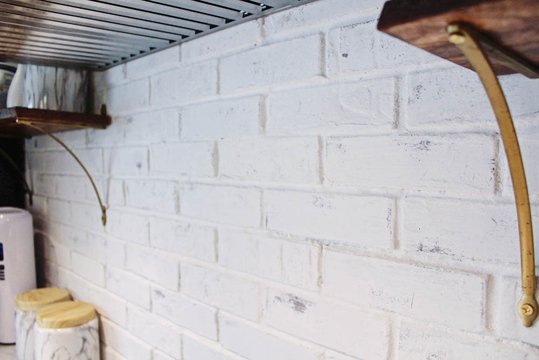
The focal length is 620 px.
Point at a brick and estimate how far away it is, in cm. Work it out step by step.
Position in the image: (413, 162)
Opposite edges: (324, 160), (492, 165)
Size in the image = sqrt((492 - 324)**2 + (165 - 160)**2) = 168 px
Physical size ~ 18.5 cm
Depth = focal length * physical size / size in the image = 620 * 18.5 / 168 = 68.3 cm
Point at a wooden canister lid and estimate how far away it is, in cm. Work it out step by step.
Position in the image: (64, 314)
Opposite edges: (35, 318), (95, 311)
Size in the image = sqrt((95 - 35)**2 + (318 - 311)**2) = 60 px
Physical size ~ 10.3 cm
Depth = focal length * physical size / size in the image = 620 * 10.3 / 60 = 106.4 cm
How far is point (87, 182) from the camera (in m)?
1.14
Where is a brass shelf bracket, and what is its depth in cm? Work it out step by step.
Position in the image: (78, 161)
Opposite edges: (18, 119), (106, 223)
Size in the image = sqrt((106 - 18)**2 + (223 - 119)**2) = 136 px
Physical size ~ 23.8 cm
Depth = focal length * physical size / size in the image = 620 * 23.8 / 136 = 108.5 cm
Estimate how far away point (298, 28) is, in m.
0.76
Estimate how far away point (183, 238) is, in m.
0.92
